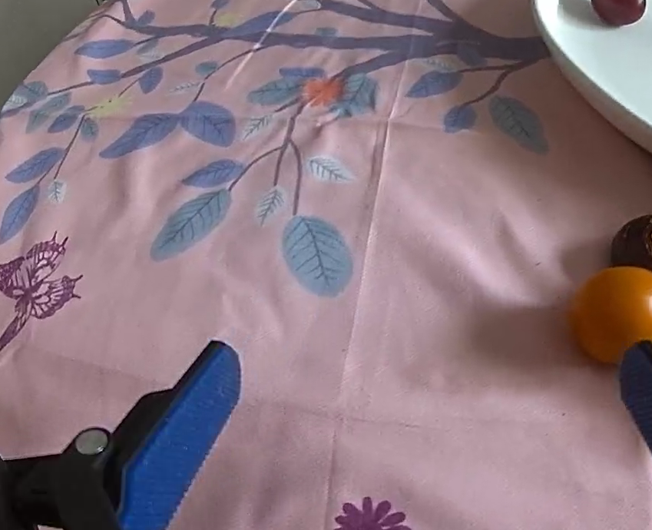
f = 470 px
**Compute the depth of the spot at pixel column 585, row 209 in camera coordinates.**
about 19.1 centimetres

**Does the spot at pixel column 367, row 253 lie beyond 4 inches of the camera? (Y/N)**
Y

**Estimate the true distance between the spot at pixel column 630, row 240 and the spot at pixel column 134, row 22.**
about 40.0 centimetres

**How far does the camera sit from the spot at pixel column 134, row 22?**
about 34.8 centimetres

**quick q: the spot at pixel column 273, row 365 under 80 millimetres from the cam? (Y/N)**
N

